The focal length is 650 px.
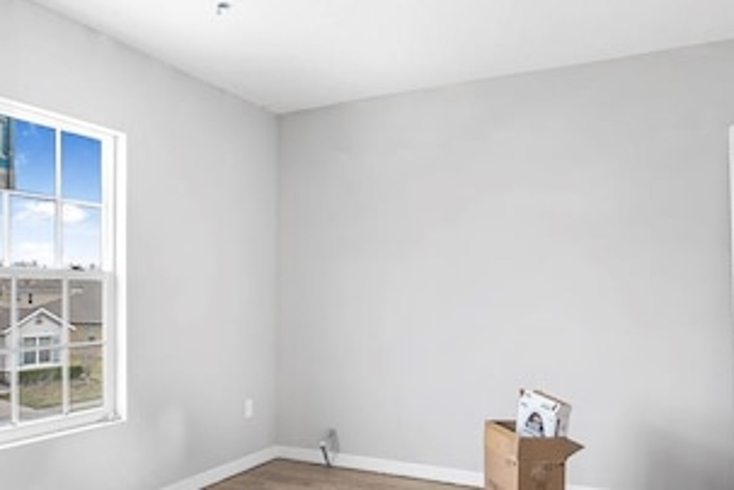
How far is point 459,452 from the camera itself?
4360mm

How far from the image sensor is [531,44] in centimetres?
397

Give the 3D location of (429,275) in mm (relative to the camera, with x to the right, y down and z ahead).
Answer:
(398, 228, 4571)

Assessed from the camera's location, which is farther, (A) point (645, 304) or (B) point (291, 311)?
(B) point (291, 311)

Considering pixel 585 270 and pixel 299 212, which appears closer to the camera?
pixel 585 270

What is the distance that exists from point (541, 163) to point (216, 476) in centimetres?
294

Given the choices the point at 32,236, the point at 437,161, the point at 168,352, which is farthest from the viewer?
the point at 437,161

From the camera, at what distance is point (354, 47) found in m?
3.88

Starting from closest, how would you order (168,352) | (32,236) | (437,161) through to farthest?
(32,236) < (168,352) < (437,161)

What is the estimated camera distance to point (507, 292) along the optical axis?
14.3 ft

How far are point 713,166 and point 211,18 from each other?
113 inches

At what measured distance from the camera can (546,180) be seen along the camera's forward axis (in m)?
4.34

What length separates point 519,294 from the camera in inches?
170

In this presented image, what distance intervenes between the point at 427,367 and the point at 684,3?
2.49 meters

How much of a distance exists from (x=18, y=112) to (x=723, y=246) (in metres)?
3.80

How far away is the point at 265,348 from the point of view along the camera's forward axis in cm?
485

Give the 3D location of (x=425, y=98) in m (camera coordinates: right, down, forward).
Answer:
(0.36, -0.98, 4.69)

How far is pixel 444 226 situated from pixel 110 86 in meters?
2.32

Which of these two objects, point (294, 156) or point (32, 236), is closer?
point (32, 236)

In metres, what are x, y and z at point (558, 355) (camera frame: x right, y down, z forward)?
(1.16, 0.71, 4.21)

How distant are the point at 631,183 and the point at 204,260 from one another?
2.66 meters

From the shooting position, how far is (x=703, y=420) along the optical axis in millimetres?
3879

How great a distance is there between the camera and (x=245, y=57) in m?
3.93
